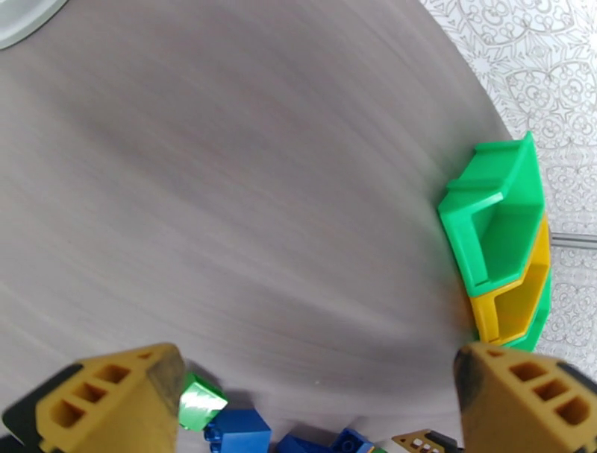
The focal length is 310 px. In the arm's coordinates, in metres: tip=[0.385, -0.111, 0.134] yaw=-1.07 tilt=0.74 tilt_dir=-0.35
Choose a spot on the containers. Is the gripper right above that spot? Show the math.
Containers: pixel (496, 223)
Where the gripper would land: (209, 288)
Error right in the image ≈ 0.373 m
Error up in the image ≈ 0.033 m
Image right, in the arm's axes = (cos(yaw), sin(yaw)) = (cos(-1.07), sin(-1.07)) = (0.480, -0.877)
Image up, in the arm's axes = (-sin(yaw), cos(yaw)) = (0.877, 0.480)
Move = error right × image right + error up × image up = 0.373 × (0.480, -0.877) + 0.033 × (0.877, 0.480) = (0.208, -0.311) m
Target = tip + move = (0.385, -0.111) + (0.208, -0.311) = (0.593, -0.422) m
Distance to move = √(0.208² + (-0.311)²) = 0.374 m
Lined up (within 0.02 m)? 0.374 ≥ 0.02, so no
